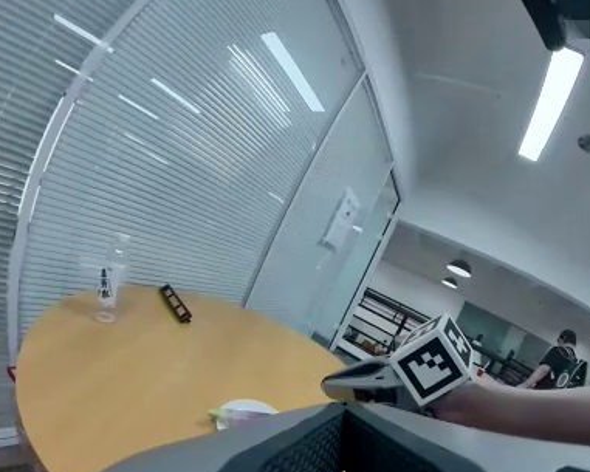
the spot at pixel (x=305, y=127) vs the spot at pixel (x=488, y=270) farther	The spot at pixel (x=488, y=270)
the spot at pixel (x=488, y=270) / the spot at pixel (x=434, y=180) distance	7.0 ft
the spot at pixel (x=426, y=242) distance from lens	12.8 ft
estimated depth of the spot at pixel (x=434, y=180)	8.8 ft
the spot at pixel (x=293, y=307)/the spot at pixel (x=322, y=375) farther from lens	The spot at pixel (x=293, y=307)
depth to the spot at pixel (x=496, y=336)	9.6 ft
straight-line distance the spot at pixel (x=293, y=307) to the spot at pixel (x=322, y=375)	3.6 ft
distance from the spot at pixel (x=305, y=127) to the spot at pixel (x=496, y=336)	14.6 ft
